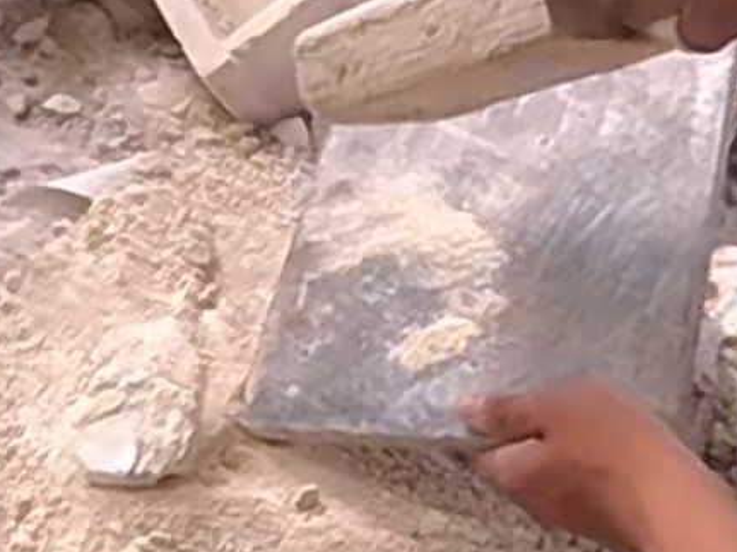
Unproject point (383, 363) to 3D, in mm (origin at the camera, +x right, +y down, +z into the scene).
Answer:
(7, 47, 672)

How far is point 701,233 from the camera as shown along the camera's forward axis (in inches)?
24.77

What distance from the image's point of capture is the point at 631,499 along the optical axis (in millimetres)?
540

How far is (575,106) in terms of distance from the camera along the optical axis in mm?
713

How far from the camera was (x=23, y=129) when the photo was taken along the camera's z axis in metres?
0.87

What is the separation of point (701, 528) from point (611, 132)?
25.7 cm

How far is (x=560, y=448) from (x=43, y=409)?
0.31m

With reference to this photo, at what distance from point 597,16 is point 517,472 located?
20.9 centimetres

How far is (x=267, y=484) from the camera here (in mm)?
679

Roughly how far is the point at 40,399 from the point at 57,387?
1.3cm

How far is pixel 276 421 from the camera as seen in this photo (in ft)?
2.23

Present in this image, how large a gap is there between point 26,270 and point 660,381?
0.40 metres

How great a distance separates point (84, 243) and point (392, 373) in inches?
9.18

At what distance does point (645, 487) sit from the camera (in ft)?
1.76

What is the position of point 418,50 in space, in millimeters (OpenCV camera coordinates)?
(20, -98, 540)

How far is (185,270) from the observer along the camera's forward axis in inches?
29.48

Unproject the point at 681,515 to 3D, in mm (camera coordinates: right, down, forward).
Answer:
(122, 95, 513)

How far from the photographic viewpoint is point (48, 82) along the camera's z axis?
2.958ft
